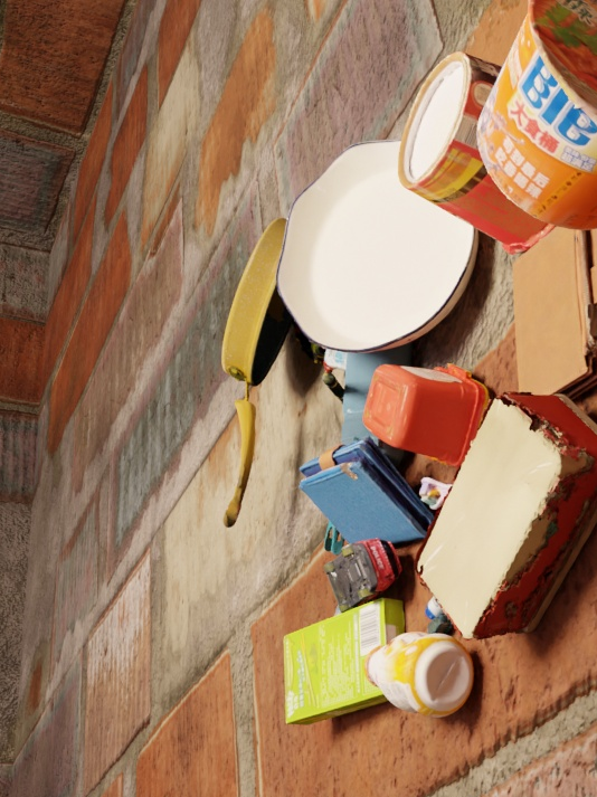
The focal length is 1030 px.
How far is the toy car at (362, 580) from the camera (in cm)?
94.0
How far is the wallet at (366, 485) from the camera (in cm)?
93.0
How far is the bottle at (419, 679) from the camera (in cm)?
82.0
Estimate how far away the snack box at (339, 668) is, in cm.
94.4
